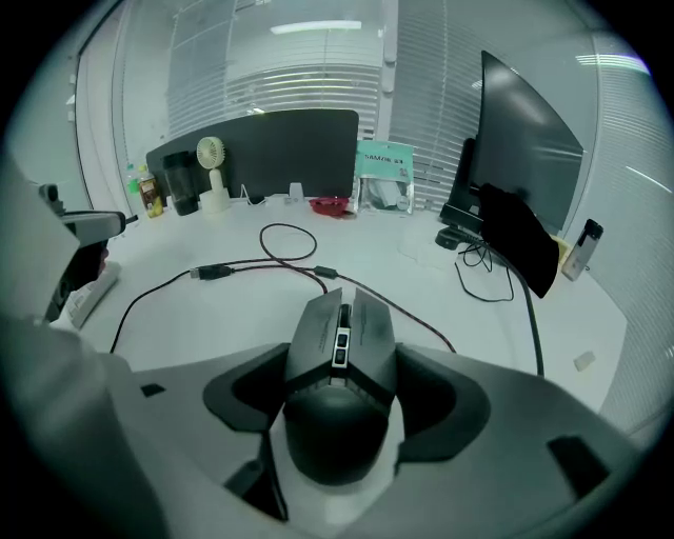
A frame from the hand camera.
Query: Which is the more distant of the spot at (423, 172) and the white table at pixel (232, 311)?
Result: Probably the spot at (423, 172).
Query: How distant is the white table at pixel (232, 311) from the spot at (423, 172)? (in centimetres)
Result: Looks like 55.4 cm.
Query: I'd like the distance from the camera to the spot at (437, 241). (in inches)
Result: 8.6 in, roughly.
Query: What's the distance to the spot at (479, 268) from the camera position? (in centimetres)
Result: Estimated at 22.4 cm.
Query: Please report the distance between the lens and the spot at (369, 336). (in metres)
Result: Around 0.101 m.
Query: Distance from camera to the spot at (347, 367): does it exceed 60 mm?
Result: Yep.
